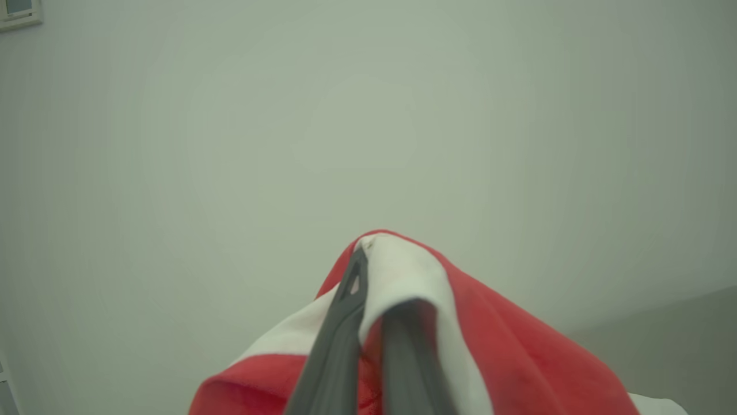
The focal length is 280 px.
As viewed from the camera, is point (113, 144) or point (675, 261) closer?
point (113, 144)

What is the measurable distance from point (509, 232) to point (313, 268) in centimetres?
50.1

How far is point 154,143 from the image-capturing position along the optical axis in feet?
2.131

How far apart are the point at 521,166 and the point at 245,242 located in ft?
2.291

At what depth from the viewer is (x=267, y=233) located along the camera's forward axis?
687 millimetres

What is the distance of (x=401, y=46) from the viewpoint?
0.649 meters

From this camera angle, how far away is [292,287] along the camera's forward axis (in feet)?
2.299

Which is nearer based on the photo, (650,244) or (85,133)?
(85,133)

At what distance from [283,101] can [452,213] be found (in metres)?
0.482

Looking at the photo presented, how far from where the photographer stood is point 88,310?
66.6 centimetres

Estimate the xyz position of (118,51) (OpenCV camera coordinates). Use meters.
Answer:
(-0.572, -0.409, 0.624)

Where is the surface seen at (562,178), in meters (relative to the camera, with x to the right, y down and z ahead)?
(0.491, -0.128, 0.709)

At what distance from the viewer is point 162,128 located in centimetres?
64.8

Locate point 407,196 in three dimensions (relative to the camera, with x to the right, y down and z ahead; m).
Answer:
(0.097, -0.080, 0.693)

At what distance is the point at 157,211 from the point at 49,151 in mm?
288

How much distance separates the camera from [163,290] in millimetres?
679

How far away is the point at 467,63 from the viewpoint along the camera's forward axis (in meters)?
0.653

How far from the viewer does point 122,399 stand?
2.237 ft

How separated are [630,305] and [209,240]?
1121mm

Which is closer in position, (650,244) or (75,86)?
(75,86)

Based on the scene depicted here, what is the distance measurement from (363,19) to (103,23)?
59.7cm
